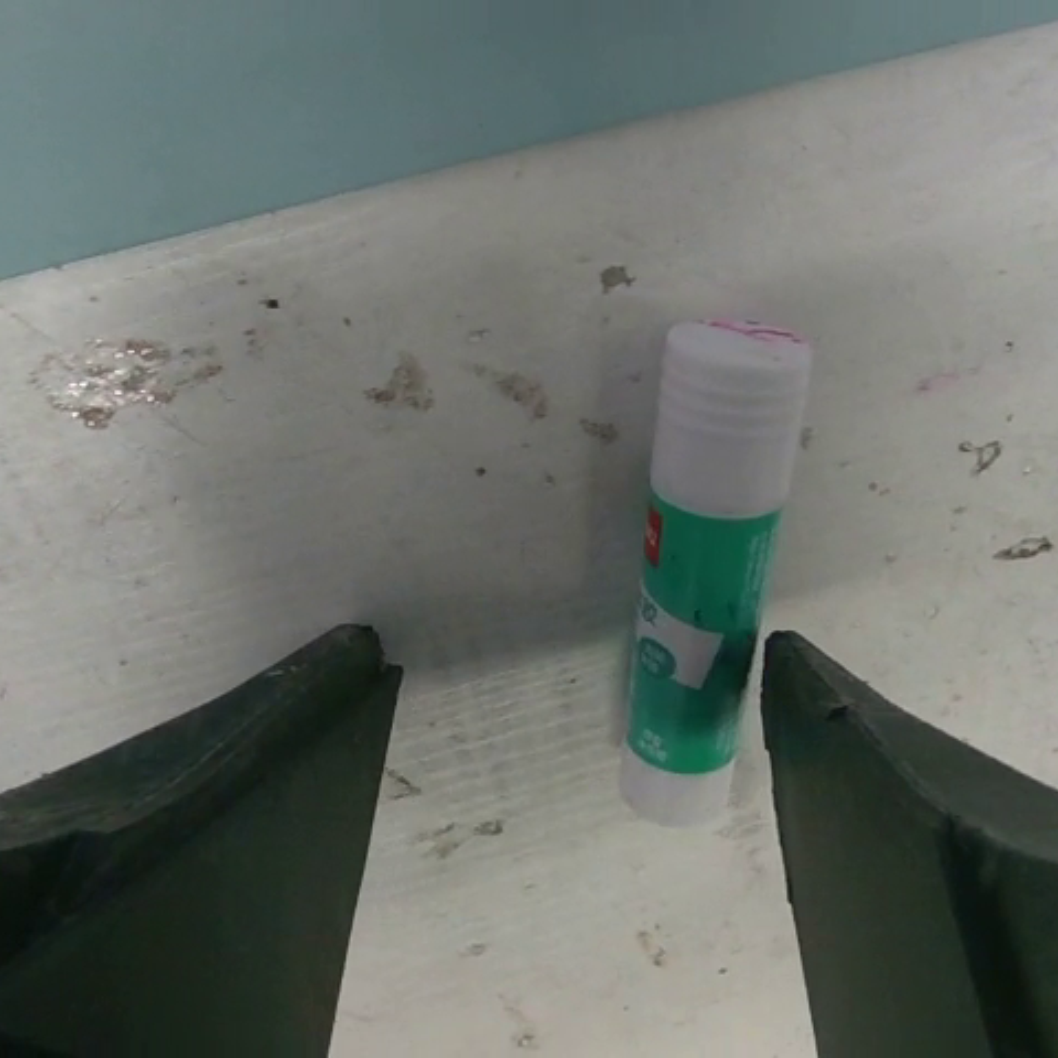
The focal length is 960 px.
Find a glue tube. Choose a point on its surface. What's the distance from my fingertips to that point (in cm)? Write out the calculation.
Where the fingertips would meet: at (568, 649), depth ≈ 14.9 cm
Glue tube: at (739, 364), depth ≈ 12.3 cm
Forward = object depth - fingertip depth = 12.3 - 14.9 = -2.6 cm
Right of the fingertips ≈ 2.3 cm
Down from the fingertips ≈ -4.0 cm
Straight-line distance = sqrt(forward^2 + right^2 + down^2) = sqrt((-2.6)^2 + 2.3^2 + (-4.0)^2) = 5.3 cm
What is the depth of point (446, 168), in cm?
11.9
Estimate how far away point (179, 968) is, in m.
0.079
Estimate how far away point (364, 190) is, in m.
0.118
